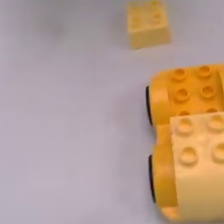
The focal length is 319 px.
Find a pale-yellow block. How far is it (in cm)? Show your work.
Pixel: (209, 174)
Opposite edges: (202, 114), (213, 220)
Apparent size = sqrt((213 - 202)**2 + (220 - 114)**2) = 107 px
Real size ~ 5.3 cm
Distance = focal length * real size / apparent size = 319 * 5.3 / 107 = 15.8 cm
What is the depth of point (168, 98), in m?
0.198
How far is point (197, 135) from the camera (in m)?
0.161
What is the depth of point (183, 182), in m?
0.153
